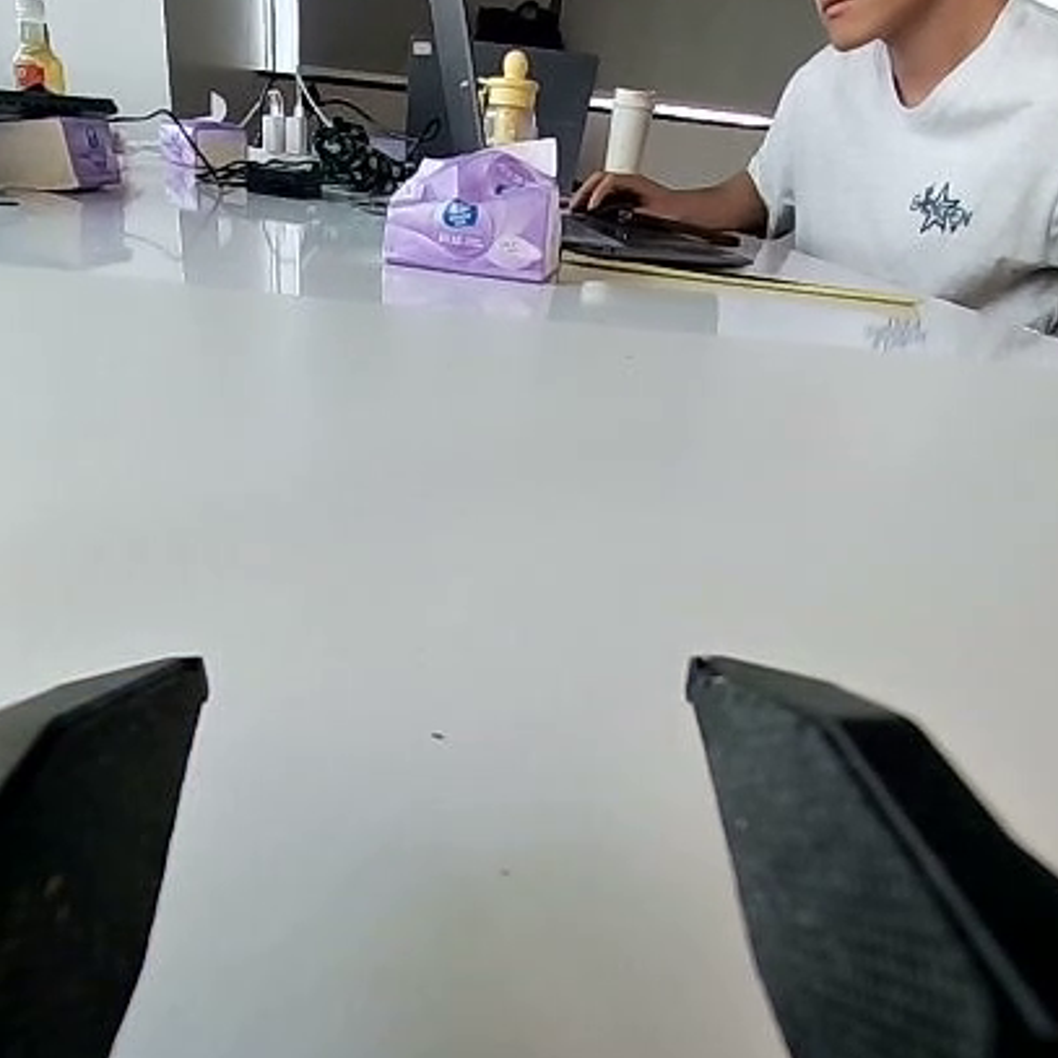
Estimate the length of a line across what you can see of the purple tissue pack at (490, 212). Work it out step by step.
Actual size ≈ 11.4 cm
Edges: (394, 200), (559, 222)
Size in pixels = √((559 − 394)² + (222 − 200)²) = 166 px
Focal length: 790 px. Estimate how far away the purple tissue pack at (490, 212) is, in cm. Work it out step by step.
Depth = focal length × actual size ÷ size in pixels = 790 × 11.4 ÷ 166 = 54.3 cm
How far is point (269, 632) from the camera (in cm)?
14.7
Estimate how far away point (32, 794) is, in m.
0.066
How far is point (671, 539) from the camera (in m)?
0.199
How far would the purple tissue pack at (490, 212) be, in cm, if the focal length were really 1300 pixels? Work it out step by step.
Depth = focal length × actual size ÷ size in pixels = 1300 × 11.4 ÷ 166 = 89.3 cm
